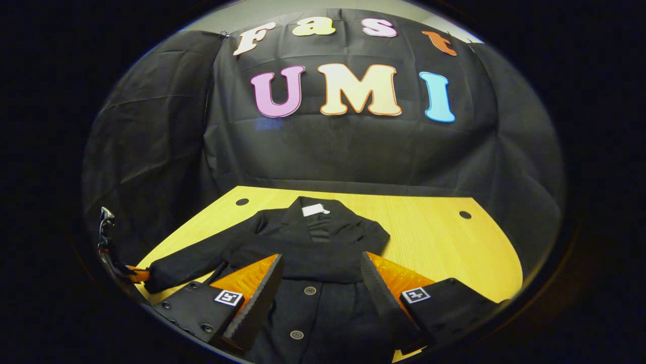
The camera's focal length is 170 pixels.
Q1. Which one is farther, camera-wise: the wooden table at (x=444, y=242) or the surface at (x=331, y=92)?
A1. surface at (x=331, y=92)

Q2. How far into the scene is the surface at (x=315, y=272), counting from the camera? (Unit: metres) Just the number.
A2. 0.290

Q3. Is the surface at (x=344, y=289) farther from the camera than the surface at (x=426, y=117), or is it the other way around?
A3. surface at (x=426, y=117)

Q4. The surface at (x=410, y=310) or the surface at (x=225, y=165), which one's closer?
A4. surface at (x=410, y=310)

